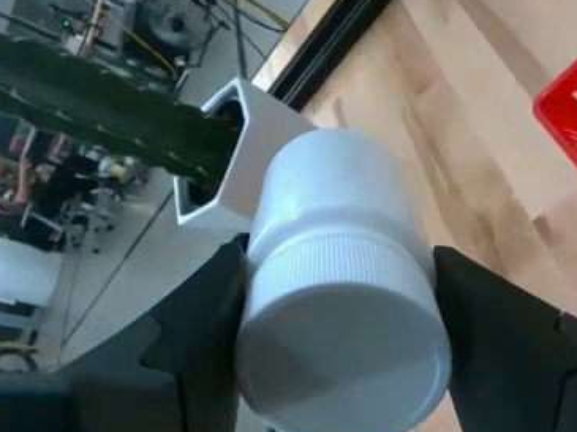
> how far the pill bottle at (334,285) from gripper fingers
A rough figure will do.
About 0.04 meters.
